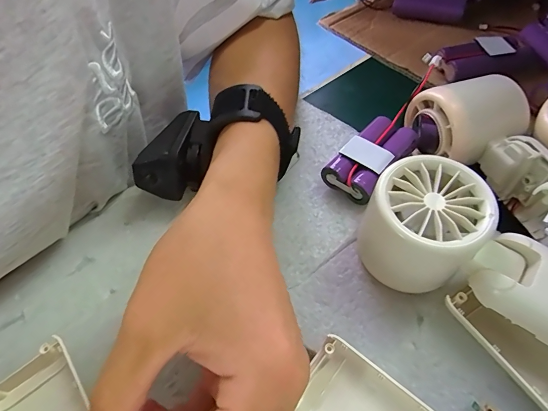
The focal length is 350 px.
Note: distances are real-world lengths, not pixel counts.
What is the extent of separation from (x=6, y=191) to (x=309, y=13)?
0.324 meters

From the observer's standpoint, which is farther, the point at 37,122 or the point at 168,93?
the point at 168,93

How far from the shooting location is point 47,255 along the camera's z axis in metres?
0.219

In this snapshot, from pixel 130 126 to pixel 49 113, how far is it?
0.218 ft

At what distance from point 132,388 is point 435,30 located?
0.385 meters

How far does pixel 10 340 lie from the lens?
193 mm

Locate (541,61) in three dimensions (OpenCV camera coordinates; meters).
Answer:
(0.216, -0.117, 0.287)

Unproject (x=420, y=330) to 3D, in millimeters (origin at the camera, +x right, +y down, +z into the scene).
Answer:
(77, 66, 187)

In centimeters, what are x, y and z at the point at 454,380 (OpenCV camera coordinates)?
(8.7, 8.4, 17.0)

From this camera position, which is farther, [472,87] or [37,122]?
[472,87]

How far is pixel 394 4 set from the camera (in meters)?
0.356

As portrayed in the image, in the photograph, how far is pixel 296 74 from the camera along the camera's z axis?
27.4 centimetres

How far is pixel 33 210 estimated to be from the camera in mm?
177

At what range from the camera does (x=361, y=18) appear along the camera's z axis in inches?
14.59

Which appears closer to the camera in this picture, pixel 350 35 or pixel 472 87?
pixel 472 87

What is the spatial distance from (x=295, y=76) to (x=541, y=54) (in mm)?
206

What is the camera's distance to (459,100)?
22.0cm

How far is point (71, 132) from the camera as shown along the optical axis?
168mm

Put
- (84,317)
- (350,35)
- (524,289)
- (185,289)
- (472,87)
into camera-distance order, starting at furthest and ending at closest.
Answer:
1. (350,35)
2. (472,87)
3. (84,317)
4. (524,289)
5. (185,289)

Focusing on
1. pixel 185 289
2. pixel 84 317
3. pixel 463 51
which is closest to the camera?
pixel 185 289

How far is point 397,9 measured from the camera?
0.360 meters

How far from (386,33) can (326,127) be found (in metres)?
0.147

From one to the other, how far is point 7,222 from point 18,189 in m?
0.017
